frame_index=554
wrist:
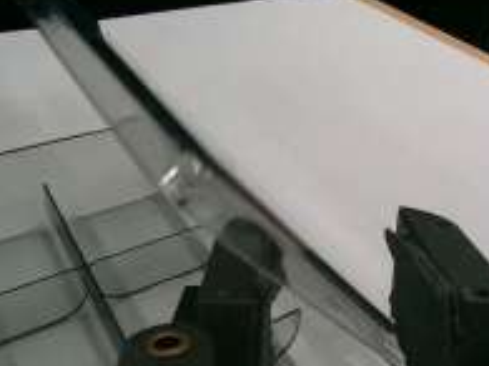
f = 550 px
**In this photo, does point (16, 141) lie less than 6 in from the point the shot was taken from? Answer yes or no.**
no

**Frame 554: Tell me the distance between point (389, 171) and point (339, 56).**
~6.3 in

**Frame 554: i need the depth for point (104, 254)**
~9.9 in

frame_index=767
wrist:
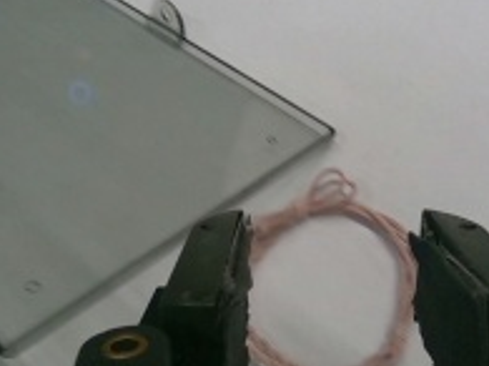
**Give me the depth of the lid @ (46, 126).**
~8.5 in

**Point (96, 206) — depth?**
~7.5 in

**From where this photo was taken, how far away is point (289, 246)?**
~6.7 in

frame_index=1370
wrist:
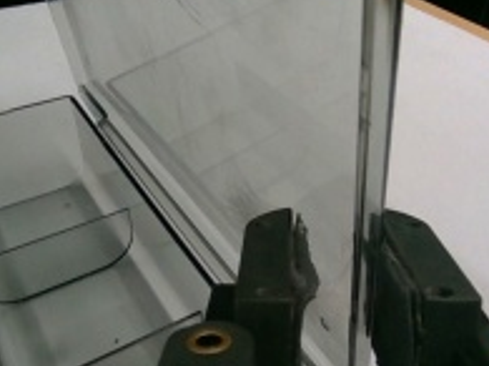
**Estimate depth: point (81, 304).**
~8.0 in

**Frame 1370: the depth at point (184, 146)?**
~5.7 in

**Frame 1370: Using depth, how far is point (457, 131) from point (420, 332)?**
~9.9 in

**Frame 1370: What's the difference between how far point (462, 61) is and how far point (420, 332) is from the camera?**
~11.7 in

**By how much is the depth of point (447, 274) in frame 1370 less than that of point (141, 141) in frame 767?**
5.1 in

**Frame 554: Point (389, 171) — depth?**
~12.4 in

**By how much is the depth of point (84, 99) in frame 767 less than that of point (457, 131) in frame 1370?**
3.0 in

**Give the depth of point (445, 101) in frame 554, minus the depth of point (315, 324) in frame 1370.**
11.6 in

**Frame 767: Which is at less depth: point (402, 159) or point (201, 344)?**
point (201, 344)

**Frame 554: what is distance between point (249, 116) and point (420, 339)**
~11.2 in

